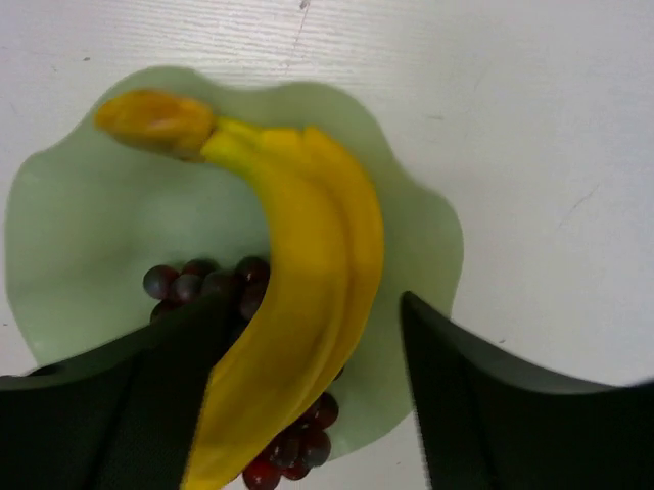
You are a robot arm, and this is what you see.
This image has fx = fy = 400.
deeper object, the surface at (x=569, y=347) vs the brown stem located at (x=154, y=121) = The surface at (x=569, y=347).
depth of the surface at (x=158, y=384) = 3.7 inches.
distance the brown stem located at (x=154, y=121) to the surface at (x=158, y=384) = 5.1 inches.
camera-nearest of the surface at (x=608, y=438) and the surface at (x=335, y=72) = The surface at (x=608, y=438).
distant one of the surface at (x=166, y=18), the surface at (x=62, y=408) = The surface at (x=166, y=18).
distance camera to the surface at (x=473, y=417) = 3.0 inches.
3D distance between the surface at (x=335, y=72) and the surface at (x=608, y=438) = 8.6 inches.
